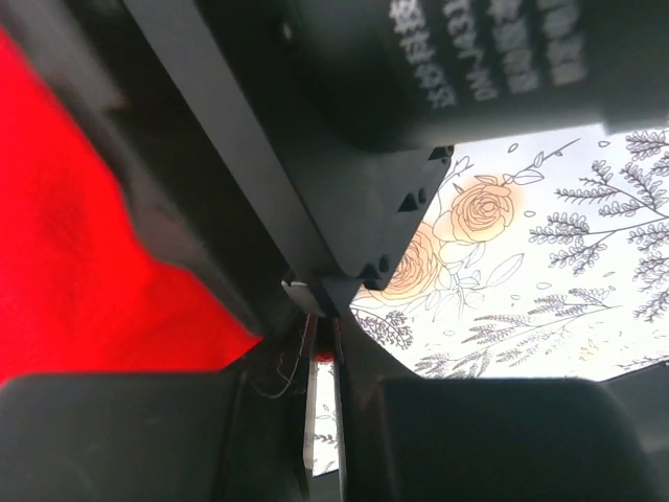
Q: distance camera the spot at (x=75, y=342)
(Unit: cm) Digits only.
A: 17.2
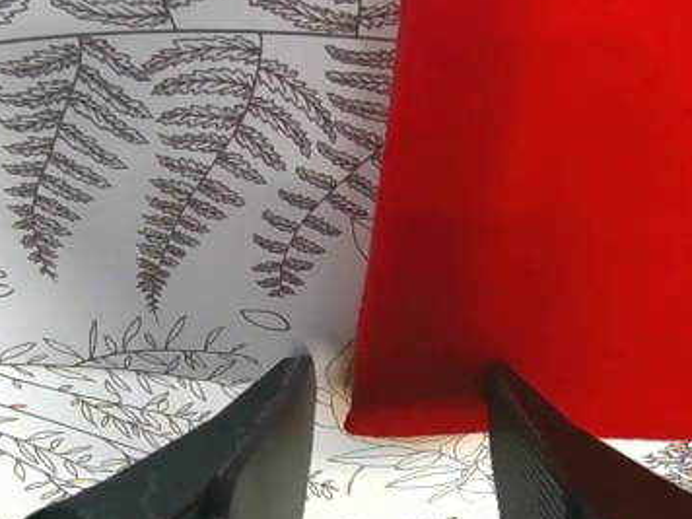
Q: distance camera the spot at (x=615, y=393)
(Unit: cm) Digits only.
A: 15.0
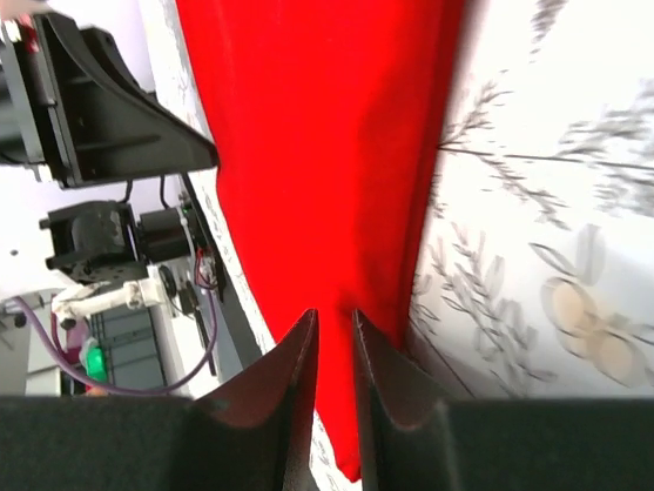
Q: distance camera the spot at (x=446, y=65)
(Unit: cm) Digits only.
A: 8.9
